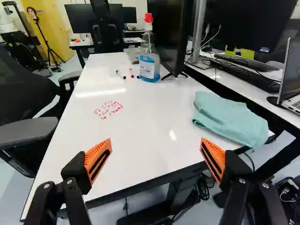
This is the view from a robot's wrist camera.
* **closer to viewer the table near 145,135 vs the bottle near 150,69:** The table
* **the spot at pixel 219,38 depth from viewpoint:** 66.5 cm
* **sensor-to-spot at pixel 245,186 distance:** 9.8 cm
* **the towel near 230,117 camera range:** 31.8 cm
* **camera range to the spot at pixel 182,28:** 40.8 cm
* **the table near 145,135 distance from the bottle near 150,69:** 35.7 cm
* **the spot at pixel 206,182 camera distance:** 88.1 cm
